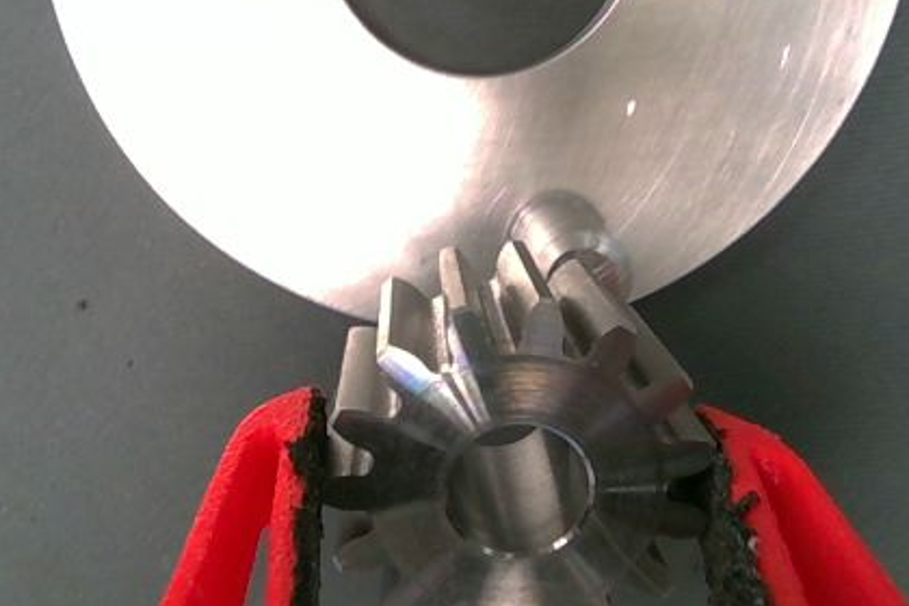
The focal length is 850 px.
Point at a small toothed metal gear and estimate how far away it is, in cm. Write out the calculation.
Location: (514, 423)
Edge pixels: (334, 432), (705, 469)
Size in the image = √((705 - 334)² + (469 - 432)²) = 373 px
Actual size ≈ 3.8 cm
Distance = focal length × actual size / size in the image = 850 × 3.8 / 373 = 8.7 cm
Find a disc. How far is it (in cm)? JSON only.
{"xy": [321, 156], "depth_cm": 13.4}
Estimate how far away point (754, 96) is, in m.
0.13
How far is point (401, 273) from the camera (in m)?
0.14
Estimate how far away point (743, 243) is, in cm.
14.7
